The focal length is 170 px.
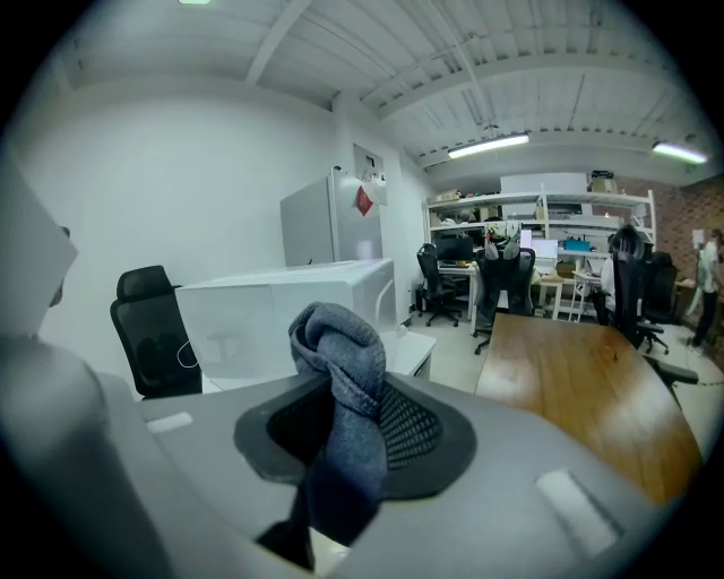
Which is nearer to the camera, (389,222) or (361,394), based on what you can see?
(361,394)

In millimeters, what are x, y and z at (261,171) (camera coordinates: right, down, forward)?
(-765, -897, 1064)

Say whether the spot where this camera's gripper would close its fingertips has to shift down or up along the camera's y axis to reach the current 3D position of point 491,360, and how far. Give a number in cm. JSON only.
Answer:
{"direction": "down", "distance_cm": 15.3}

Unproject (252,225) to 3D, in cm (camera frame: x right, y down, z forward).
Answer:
(-78.8, -44.8, 108.8)

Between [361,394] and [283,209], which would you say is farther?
[283,209]

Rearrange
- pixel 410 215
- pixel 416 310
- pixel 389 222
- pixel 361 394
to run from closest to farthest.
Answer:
pixel 361 394 < pixel 389 222 < pixel 410 215 < pixel 416 310

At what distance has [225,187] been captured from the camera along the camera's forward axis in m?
0.905

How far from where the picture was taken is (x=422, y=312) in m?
2.667

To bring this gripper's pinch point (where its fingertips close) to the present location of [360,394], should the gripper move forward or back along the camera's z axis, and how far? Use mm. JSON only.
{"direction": "back", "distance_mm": 25}

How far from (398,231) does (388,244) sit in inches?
11.56

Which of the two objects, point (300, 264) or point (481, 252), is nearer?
point (300, 264)

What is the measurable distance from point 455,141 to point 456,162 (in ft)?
1.745

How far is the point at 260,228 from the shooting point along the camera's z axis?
3.720ft

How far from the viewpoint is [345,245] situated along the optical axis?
920 millimetres

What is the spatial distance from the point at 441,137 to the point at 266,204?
2878 mm

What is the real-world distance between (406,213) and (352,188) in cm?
178.9

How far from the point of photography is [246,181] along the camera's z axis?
3.271ft

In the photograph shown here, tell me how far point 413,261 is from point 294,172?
2103 mm

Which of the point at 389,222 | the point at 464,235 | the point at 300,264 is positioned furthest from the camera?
the point at 464,235

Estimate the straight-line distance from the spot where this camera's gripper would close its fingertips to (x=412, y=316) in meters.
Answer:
2.678

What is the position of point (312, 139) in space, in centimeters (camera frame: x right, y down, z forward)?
(-46.2, -142.2, 131.2)

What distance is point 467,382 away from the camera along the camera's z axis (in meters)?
1.152

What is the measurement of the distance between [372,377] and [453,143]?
3.651 metres

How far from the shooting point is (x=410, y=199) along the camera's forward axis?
8.393 feet

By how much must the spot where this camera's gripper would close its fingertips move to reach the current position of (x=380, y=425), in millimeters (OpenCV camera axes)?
(18, 27, -25)

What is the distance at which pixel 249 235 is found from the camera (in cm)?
108.2

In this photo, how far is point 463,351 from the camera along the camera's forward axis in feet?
5.108
